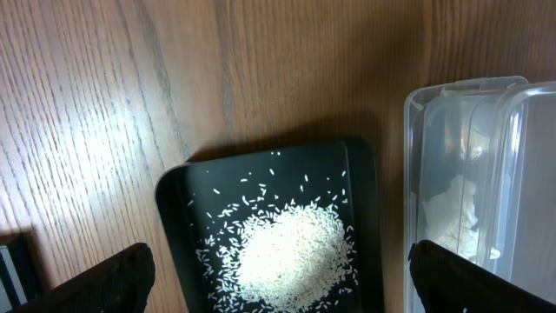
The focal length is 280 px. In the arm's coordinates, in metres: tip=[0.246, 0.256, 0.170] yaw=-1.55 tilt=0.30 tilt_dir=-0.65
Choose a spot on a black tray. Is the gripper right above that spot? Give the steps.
Black tray: pixel (319, 161)
Going straight down, the gripper lands at: (244, 150)
Error right in the picture ≈ 0.074 m
Error up in the picture ≈ -0.012 m
Picture right, in the arm's axes = (cos(yaw), sin(yaw)) = (cos(-1.55), sin(-1.55)) = (0.021, -1.000)
Picture up, in the arm's axes = (-sin(yaw), cos(yaw)) = (1.000, 0.021)
Move = error right * picture right + error up * picture up = 0.074 * (0.021, -1.000) + (-0.012) * (1.000, 0.021) = (-0.010, -0.074) m
Goal = tip + move = (0.246, 0.256) + (-0.010, -0.074) = (0.236, 0.182) m
Distance to move = sqrt((-0.010)^2 + (-0.074)^2) = 0.075 m
Lined up (within 0.02 m)? 0.075 >= 0.02, so no
